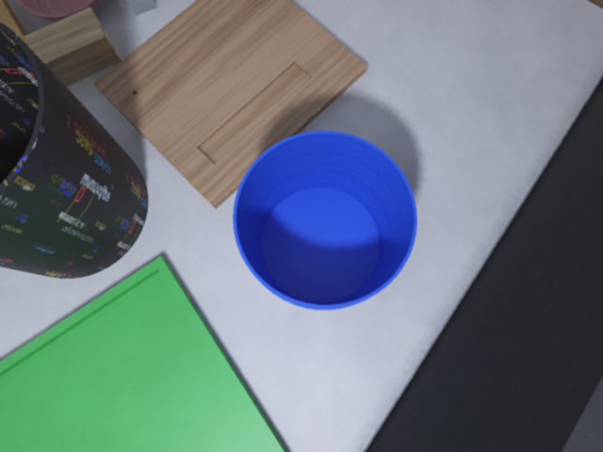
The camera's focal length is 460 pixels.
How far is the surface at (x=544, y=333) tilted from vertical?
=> 0°
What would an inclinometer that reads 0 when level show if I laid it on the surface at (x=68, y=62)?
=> 90°
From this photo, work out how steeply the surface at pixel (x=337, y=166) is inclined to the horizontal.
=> 84°
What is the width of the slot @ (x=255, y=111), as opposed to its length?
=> 2.3 cm
